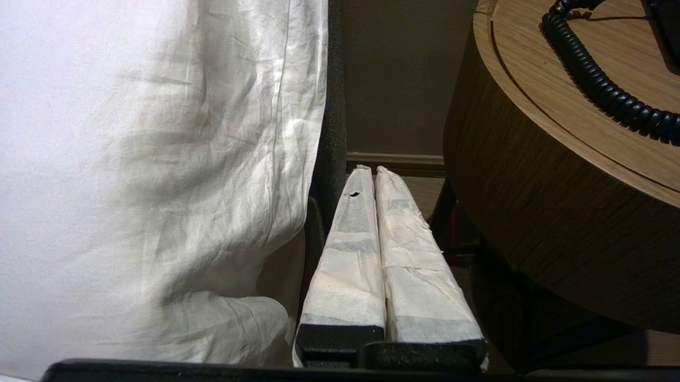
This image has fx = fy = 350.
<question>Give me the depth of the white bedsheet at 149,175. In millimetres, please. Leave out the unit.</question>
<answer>176</answer>
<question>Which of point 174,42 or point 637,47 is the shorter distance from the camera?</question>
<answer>point 174,42</answer>
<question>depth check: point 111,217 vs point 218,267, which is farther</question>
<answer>point 218,267</answer>
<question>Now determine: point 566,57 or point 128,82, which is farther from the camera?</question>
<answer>point 566,57</answer>
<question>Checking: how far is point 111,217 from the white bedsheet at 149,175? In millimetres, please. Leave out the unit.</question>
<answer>27</answer>
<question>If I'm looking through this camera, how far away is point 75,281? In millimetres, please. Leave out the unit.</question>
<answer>153</answer>
